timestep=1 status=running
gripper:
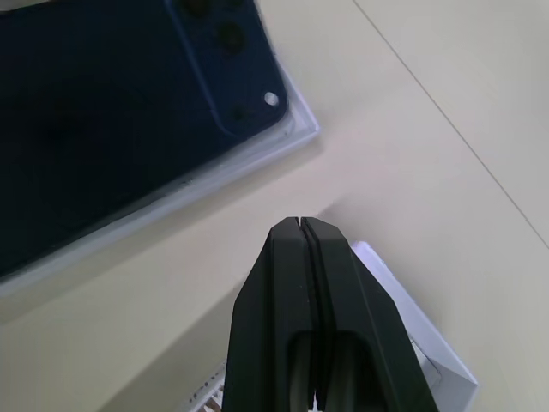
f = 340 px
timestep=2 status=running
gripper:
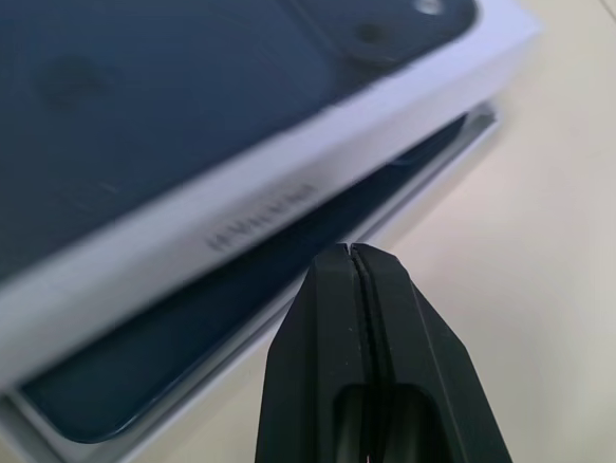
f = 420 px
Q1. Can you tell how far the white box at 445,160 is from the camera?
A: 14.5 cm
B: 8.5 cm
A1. A: 14.5 cm

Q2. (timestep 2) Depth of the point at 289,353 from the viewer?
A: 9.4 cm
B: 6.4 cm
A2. B: 6.4 cm

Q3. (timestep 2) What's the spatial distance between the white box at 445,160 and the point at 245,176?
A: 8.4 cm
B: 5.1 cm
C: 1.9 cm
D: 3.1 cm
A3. A: 8.4 cm

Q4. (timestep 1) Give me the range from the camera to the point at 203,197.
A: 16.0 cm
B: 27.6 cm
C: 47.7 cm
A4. A: 16.0 cm

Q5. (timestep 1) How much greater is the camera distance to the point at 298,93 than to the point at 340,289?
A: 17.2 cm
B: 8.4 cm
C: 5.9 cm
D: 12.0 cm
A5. D: 12.0 cm

